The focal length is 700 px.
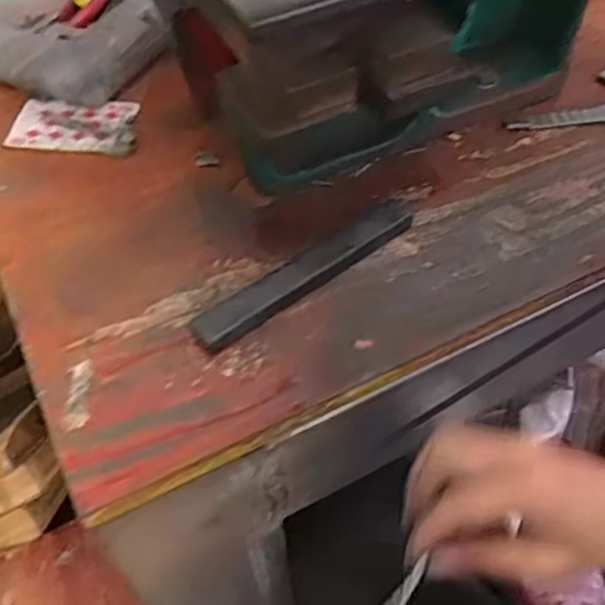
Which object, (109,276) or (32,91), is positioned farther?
(32,91)

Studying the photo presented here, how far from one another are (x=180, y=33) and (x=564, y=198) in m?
0.28

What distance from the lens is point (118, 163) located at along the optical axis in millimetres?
494

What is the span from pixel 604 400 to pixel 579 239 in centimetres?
35.1

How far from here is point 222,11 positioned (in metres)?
0.41

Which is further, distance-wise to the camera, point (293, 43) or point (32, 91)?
point (32, 91)

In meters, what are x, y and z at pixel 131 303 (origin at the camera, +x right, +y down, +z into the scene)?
(-0.100, 0.001, 0.413)

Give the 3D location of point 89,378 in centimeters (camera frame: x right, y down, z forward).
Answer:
(-11.4, 4.1, 38.1)

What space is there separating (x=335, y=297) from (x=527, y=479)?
0.14 meters

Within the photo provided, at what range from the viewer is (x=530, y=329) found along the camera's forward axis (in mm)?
424

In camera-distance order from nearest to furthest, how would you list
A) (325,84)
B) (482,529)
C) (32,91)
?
(482,529) < (325,84) < (32,91)

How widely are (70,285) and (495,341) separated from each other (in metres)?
0.25

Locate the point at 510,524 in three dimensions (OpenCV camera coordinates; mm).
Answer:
(98, 105, 329)

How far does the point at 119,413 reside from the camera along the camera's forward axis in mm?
366

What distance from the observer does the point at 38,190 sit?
1.563 feet

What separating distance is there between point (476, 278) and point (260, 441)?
0.16m

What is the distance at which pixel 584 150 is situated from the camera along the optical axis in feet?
1.57

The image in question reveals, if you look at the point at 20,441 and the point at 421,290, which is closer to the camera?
the point at 421,290

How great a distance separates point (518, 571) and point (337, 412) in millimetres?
117

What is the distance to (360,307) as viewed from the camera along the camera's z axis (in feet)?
1.31

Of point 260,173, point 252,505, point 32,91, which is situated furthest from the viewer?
point 32,91

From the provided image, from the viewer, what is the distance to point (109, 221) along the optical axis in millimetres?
454

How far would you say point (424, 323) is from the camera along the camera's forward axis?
15.48 inches
